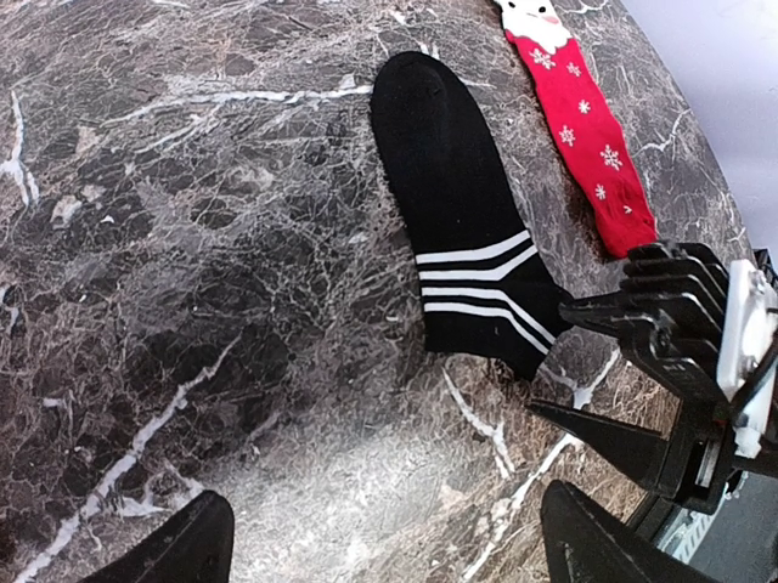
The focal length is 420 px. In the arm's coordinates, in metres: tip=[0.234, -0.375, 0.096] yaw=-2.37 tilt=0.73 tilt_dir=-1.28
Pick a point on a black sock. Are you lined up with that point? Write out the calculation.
Black sock: pixel (490, 294)
Going straight down, the gripper lands at: (312, 457)
Error right in the picture ≈ 0.090 m
Error up in the picture ≈ 0.075 m
Picture right, in the arm's axes = (cos(yaw), sin(yaw)) = (cos(-2.37), sin(-2.37)) = (-0.717, -0.697)
Picture up, in the arm's axes = (-sin(yaw), cos(yaw)) = (0.697, -0.717)
Move = error right · picture right + error up · picture up = 0.090 · (-0.717, -0.697) + 0.075 · (0.697, -0.717) = (-0.012, -0.117) m
Target = tip + move = (0.234, -0.375) + (-0.012, -0.117) = (0.222, -0.492) m
Length of the move = √((-0.012)² + (-0.117)²) = 0.118 m
Lined up (within 0.02 m)? 0.118 ≥ 0.02, so no
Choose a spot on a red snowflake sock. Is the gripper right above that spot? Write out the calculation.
Red snowflake sock: pixel (585, 128)
Going straight down, the gripper lands at: (312, 457)
Error right in the picture ≈ 0.190 m
Error up in the picture ≈ 0.205 m
Picture right, in the arm's axes = (cos(yaw), sin(yaw)) = (cos(-2.37), sin(-2.37)) = (-0.717, -0.697)
Picture up, in the arm's axes = (-sin(yaw), cos(yaw)) = (0.697, -0.717)
Move = error right · picture right + error up · picture up = 0.190 · (-0.717, -0.697) + 0.205 · (0.697, -0.717) = (0.007, -0.279) m
Target = tip + move = (0.234, -0.375) + (0.007, -0.279) = (0.241, -0.654) m
Length of the move = √(0.007² + (-0.279)²) = 0.279 m
Lined up (within 0.02 m)? 0.279 ≥ 0.02, so no
